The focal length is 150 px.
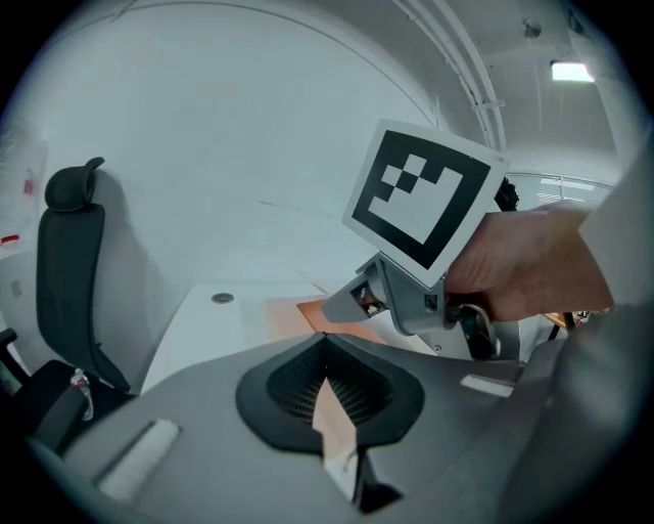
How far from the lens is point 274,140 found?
468mm

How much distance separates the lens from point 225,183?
1.409 feet

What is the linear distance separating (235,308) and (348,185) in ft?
2.154

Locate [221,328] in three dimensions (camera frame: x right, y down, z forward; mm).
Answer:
(-231, 152, 285)

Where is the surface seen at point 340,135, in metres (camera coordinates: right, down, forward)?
(0.066, -0.558, 0.587)

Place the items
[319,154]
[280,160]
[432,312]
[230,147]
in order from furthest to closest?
[319,154] > [280,160] > [230,147] > [432,312]

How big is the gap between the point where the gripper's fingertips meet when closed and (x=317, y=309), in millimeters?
312

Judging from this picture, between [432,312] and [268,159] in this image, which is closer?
[432,312]

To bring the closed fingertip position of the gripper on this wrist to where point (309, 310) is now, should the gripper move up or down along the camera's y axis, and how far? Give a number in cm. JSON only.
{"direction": "down", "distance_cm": 8.2}

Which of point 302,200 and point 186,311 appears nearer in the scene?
point 186,311

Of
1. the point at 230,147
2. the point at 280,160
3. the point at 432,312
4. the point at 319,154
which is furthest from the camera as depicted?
the point at 319,154

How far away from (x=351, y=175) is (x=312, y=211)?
0.263 metres

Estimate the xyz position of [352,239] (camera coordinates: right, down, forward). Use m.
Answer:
(0.125, -0.093, 0.740)

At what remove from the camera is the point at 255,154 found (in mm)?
452

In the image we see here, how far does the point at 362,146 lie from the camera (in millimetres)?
653

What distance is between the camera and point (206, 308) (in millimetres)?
330

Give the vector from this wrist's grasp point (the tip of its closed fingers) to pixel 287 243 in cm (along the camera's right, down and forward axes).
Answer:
(-15.8, -11.6, 47.7)

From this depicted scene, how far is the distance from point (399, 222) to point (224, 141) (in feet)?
2.018

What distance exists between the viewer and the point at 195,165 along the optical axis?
364 mm

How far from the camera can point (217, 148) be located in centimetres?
38.3

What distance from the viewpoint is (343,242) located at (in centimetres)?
71.9

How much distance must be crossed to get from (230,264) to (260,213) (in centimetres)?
21.0

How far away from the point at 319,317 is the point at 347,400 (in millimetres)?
352

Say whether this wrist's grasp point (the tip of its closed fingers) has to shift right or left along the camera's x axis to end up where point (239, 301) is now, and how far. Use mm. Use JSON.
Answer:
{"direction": "left", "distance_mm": 262}

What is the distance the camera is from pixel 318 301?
15.54 inches

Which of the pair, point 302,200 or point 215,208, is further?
point 302,200

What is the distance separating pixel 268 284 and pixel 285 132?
1.936 ft
